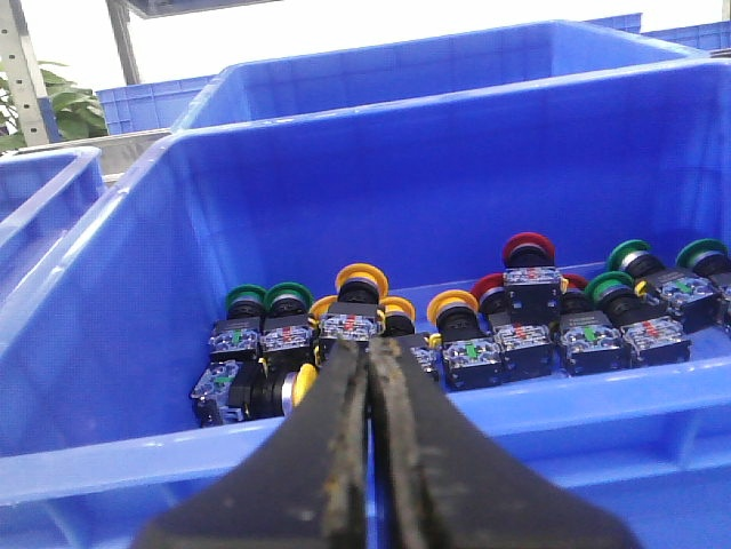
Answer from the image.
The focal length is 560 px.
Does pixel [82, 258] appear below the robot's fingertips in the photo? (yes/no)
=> No.
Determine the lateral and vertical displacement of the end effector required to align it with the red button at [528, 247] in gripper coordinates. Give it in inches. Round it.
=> Shift 5 inches right and 3 inches down.
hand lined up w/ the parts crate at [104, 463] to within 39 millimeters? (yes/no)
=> no
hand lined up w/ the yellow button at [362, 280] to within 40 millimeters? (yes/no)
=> no
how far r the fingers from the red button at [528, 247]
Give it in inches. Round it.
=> Roughly 13 inches.
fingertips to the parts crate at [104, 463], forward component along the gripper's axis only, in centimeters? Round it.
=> It's 3 centimeters.
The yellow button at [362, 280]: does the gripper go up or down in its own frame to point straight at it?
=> It's down.
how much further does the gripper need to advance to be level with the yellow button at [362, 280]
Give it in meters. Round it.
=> Approx. 0.26 meters.
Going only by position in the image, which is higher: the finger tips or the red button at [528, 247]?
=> The red button at [528, 247] is higher in the image.
